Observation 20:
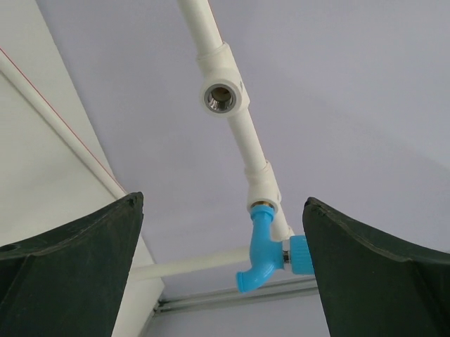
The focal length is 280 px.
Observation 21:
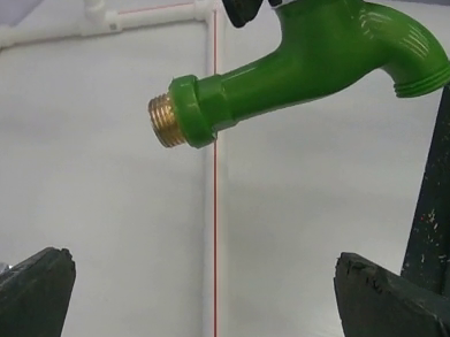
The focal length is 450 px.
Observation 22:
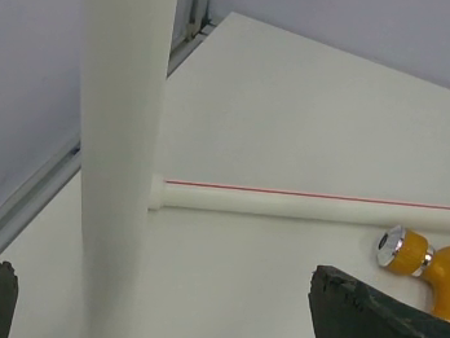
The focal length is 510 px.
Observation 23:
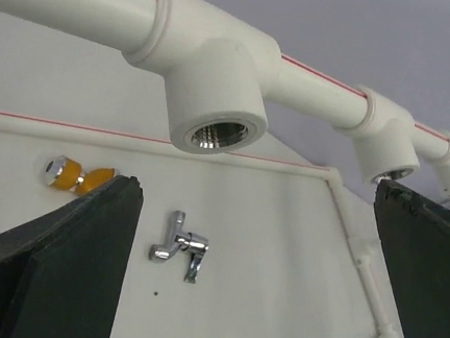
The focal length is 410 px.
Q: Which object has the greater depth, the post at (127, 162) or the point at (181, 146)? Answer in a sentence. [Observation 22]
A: Out of the post at (127, 162) and the point at (181, 146), the one further from the camera is the point at (181, 146).
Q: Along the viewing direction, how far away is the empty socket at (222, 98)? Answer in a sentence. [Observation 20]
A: From where the picture was taken, the empty socket at (222, 98) is about 9.7 in away.
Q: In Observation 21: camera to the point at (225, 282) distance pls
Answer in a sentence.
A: The picture puts the point at (225, 282) at a depth of 16.6 in.
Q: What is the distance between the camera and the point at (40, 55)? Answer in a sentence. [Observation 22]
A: Measured from the camera, the point at (40, 55) is 17.9 in away.
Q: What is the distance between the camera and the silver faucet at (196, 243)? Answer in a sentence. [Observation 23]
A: Relative to the camera, the silver faucet at (196, 243) sits at a depth of 23.3 in.
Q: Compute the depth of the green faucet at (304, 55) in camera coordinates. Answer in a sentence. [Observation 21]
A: The green faucet at (304, 55) is at a depth of 6.1 in.
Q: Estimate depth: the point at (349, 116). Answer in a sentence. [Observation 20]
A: Seen from the camera, the point at (349, 116) lies at a depth of 21.6 in.
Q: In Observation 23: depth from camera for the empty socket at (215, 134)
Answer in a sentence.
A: The z-distance from the camera to the empty socket at (215, 134) is 6.5 in.
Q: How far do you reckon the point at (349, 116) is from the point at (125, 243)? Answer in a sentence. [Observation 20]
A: The real-world distance between the point at (349, 116) and the point at (125, 243) is approximately 21.0 in.
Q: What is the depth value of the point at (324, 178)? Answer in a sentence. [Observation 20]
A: The picture puts the point at (324, 178) at a depth of 23.4 in.
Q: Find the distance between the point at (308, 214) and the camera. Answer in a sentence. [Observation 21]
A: The picture puts the point at (308, 214) at a depth of 18.6 in.
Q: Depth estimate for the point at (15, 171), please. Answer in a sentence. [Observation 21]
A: In camera coordinates, the point at (15, 171) has a depth of 22.2 in.
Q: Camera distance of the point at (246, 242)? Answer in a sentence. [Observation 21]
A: Relative to the camera, the point at (246, 242) sits at a depth of 18.1 in.
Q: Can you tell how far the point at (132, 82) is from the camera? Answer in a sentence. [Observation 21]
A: Measured from the camera, the point at (132, 82) is 25.7 in away.
